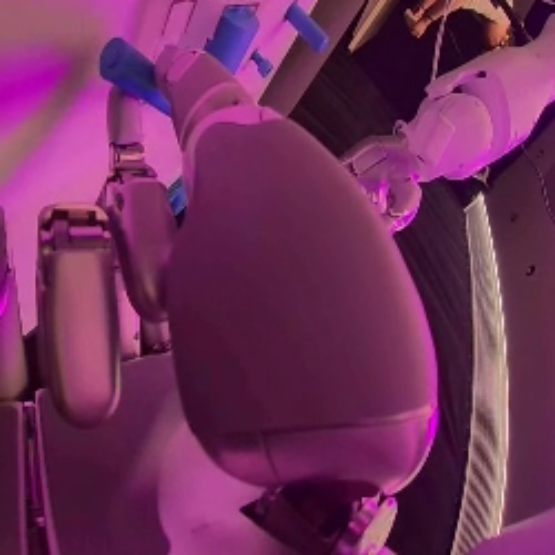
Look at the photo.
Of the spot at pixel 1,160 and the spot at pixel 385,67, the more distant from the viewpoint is the spot at pixel 385,67.
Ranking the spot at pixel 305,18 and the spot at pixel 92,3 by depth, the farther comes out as the spot at pixel 305,18.
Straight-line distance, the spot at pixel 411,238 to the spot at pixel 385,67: one hundred thirty-five centimetres.
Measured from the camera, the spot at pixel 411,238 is one hundred ninety-three centimetres away.
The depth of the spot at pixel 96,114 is twelve centimetres.
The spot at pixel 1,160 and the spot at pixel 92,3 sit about seven centimetres from each other.
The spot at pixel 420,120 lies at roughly thirty-four centimetres from the camera.
